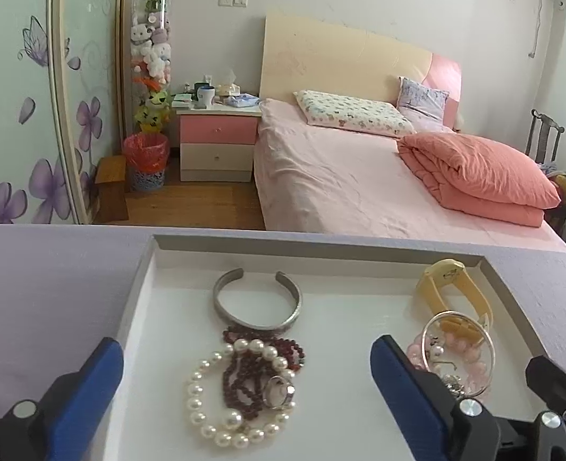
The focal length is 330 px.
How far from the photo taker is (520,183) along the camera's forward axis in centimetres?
109.5

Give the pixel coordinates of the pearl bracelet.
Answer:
[234, 394]

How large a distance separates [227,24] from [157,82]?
563 millimetres

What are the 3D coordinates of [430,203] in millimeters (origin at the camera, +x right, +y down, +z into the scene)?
(575, -110, 1175)

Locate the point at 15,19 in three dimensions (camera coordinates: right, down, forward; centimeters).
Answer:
(-80.1, -69.5, 59.5)

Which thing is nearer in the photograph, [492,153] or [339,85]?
[492,153]

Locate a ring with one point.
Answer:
(280, 392)

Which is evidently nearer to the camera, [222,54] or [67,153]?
[67,153]

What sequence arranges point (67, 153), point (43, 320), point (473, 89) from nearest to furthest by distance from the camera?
1. point (43, 320)
2. point (67, 153)
3. point (473, 89)

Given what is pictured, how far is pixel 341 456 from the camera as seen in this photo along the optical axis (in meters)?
0.155

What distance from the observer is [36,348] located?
17.0cm

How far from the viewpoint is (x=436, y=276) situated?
0.266 metres

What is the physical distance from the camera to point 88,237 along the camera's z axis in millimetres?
277

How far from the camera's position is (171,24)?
5.306 feet

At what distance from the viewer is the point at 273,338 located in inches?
8.43

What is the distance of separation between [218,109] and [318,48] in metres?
0.762

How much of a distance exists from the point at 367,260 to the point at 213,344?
0.151 m

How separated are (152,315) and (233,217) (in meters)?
1.439

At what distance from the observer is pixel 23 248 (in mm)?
247
